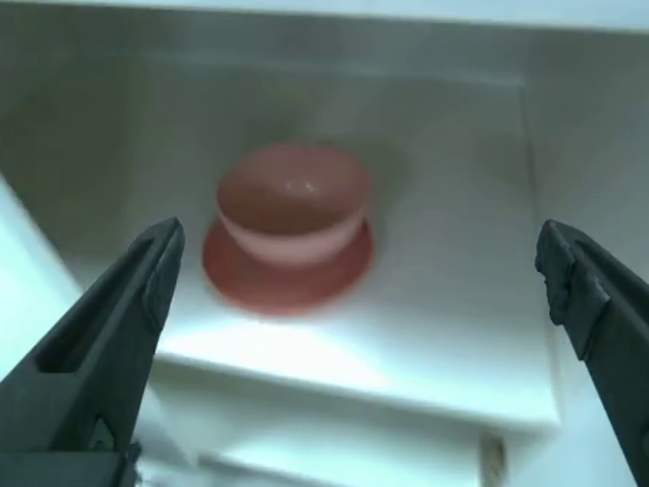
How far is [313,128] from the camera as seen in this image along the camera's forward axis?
58.2cm

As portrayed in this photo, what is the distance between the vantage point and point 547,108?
501 mm

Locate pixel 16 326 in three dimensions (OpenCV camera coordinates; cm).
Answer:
(-25.1, 6.8, 38.2)

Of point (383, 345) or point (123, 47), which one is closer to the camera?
point (383, 345)

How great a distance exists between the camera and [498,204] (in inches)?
18.33

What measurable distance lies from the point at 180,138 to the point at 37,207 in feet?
0.589

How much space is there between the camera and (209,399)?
2.142ft

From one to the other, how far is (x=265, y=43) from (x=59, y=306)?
47.3 cm

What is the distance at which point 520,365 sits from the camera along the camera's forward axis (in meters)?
0.365

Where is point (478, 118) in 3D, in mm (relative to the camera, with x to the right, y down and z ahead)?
(187, -150, 559)

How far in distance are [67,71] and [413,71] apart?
51.0cm

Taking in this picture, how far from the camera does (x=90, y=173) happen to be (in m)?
0.563

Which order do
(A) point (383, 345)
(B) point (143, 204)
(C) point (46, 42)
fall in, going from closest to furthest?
(A) point (383, 345) < (B) point (143, 204) < (C) point (46, 42)

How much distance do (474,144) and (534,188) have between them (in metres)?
0.091

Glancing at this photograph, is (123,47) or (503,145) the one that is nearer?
(503,145)

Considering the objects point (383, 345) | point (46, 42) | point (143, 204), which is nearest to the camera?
point (383, 345)

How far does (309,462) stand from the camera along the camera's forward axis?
59.4 centimetres

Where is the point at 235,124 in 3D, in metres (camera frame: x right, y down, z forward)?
(-0.113, -0.152, 0.598)

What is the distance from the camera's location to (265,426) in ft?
2.050

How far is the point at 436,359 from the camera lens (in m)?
0.376

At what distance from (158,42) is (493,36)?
47.7 centimetres

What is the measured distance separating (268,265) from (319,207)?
84 millimetres

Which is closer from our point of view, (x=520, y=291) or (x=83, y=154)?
(x=520, y=291)
